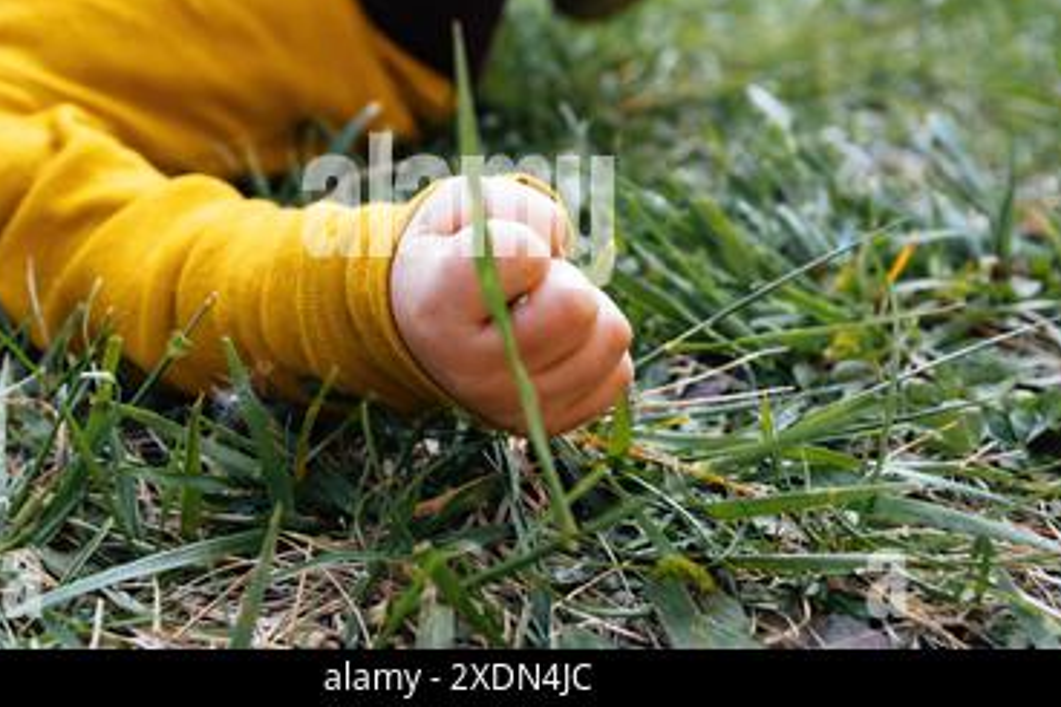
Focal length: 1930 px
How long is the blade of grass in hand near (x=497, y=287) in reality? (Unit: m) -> Along its longest axis, the blade of grass in hand near (x=497, y=287) measures 0.125 m.
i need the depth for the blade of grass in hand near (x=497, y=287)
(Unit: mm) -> The z-distance from the camera to the blade of grass in hand near (x=497, y=287) is 474 mm.
